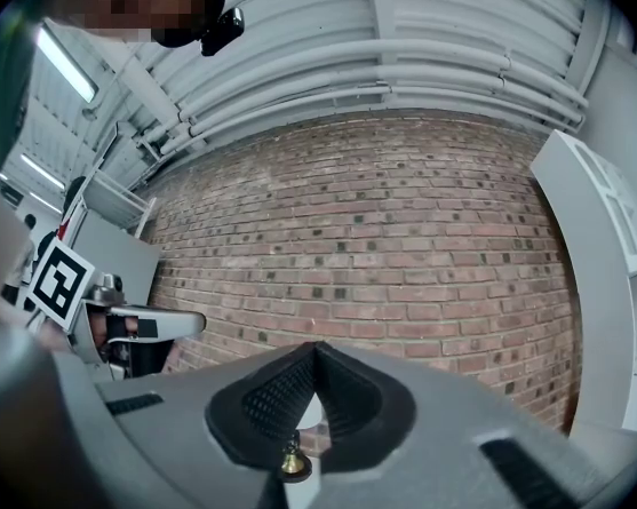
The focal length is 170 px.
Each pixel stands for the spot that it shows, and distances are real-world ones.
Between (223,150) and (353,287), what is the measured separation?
4.962ft

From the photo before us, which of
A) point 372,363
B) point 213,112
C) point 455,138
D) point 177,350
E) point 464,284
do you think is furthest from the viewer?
point 213,112

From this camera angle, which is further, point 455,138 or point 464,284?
point 455,138

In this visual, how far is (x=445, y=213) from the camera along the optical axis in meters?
0.59

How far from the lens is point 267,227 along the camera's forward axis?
2.516 ft

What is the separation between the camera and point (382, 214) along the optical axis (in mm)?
650

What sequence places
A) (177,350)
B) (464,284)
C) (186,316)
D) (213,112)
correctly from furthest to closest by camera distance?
(213,112)
(177,350)
(464,284)
(186,316)

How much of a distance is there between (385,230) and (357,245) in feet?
0.41

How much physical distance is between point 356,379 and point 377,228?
2.045 ft

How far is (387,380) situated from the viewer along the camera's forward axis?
0.06 meters

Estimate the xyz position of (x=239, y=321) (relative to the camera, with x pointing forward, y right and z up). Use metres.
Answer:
(0.626, -0.318, -0.271)

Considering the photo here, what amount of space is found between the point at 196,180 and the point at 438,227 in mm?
1640

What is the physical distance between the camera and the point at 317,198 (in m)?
0.76

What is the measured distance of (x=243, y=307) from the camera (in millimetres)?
647

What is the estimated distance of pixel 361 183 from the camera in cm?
73.0

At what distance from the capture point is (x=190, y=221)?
0.96 metres

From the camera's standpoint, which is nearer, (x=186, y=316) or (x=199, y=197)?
(x=186, y=316)

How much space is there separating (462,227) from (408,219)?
0.22 meters

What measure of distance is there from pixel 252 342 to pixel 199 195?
3.547 ft

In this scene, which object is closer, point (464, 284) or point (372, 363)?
point (372, 363)

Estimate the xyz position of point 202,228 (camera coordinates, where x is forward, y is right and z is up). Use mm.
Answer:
(897, -681, 160)

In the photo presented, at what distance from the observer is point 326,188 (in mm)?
769

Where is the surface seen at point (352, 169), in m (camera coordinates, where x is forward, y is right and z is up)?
(0.775, 0.165, 0.408)
